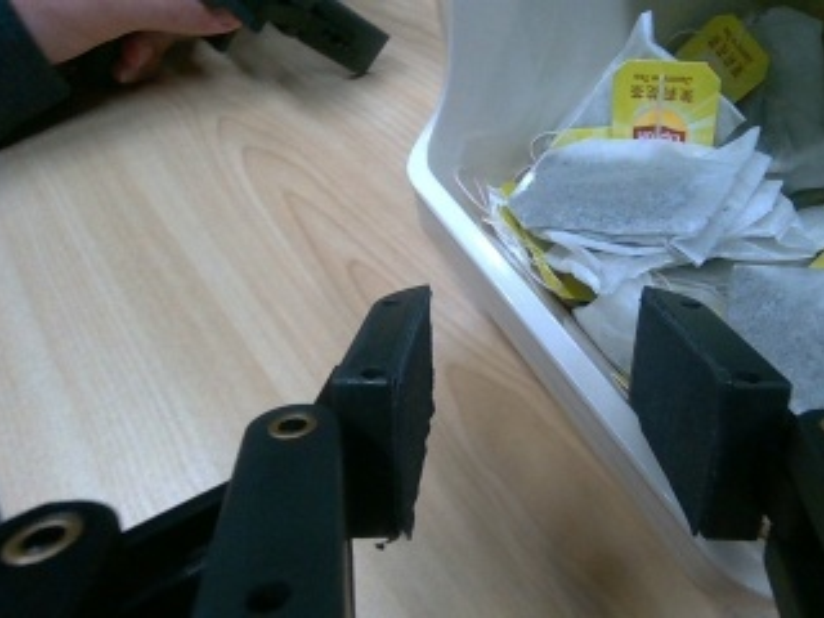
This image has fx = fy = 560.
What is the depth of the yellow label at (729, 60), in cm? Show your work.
True size ≈ 2.9 cm
Opposite edges: (700, 30), (756, 87)
Apparent size = √((756 − 700)² + (87 − 30)²) = 80 px
Distance from the camera = focal length × true size ÷ apparent size = 560 × 2.9 ÷ 80 = 20.3 cm
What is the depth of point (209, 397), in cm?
17.7
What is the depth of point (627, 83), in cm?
17.4
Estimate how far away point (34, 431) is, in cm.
17.1
